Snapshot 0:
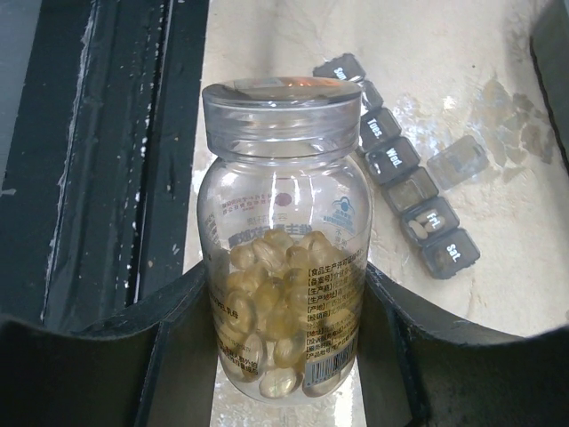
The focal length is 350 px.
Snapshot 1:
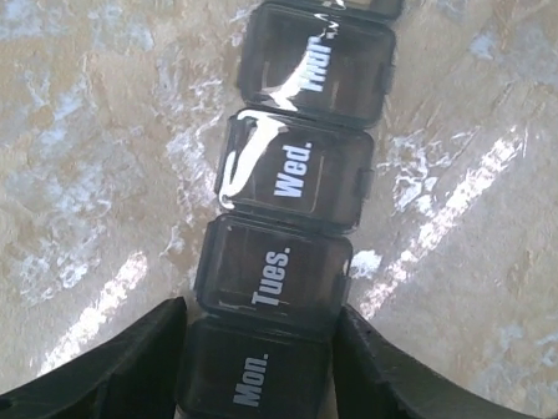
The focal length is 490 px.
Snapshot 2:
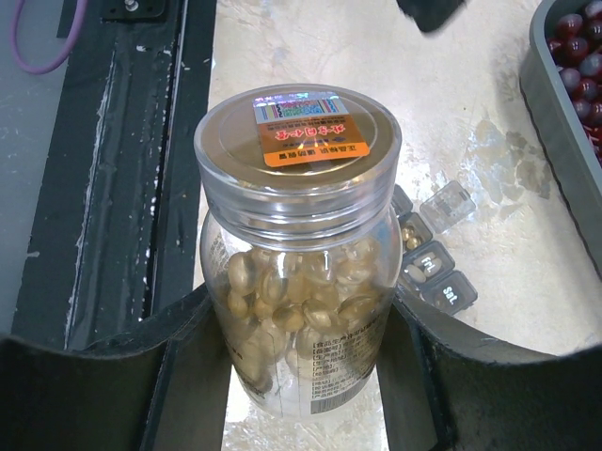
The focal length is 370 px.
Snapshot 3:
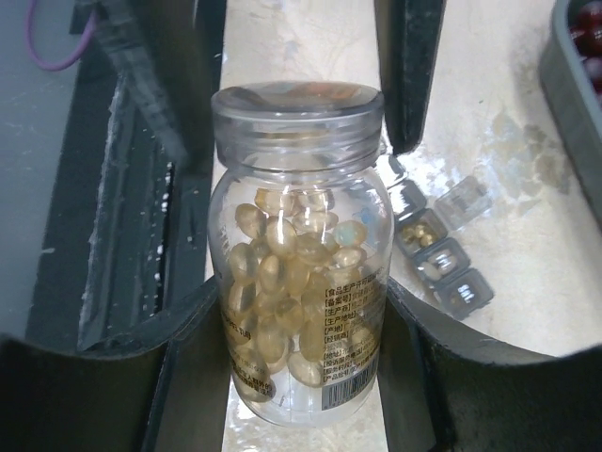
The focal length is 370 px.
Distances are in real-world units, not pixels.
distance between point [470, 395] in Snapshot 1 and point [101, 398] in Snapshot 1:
63 mm.
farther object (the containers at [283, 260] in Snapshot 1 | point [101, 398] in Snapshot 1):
The containers at [283, 260] in Snapshot 1.
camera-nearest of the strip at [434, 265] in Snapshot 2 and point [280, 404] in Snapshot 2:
Point [280, 404] in Snapshot 2.
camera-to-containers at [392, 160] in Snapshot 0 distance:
276 mm.
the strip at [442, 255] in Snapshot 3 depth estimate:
288 mm.
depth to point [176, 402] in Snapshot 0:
84 mm.
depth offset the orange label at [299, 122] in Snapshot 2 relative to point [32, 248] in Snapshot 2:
-258 mm.
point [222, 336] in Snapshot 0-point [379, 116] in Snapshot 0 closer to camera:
Point [222, 336] in Snapshot 0.
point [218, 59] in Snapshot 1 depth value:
153 mm.
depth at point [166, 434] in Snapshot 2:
72 mm.
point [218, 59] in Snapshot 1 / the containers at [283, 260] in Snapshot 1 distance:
68 mm.
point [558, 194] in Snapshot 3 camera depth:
311 mm.
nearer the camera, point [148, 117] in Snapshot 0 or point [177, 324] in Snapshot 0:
Point [177, 324] in Snapshot 0.
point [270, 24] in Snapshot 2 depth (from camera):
387 mm.
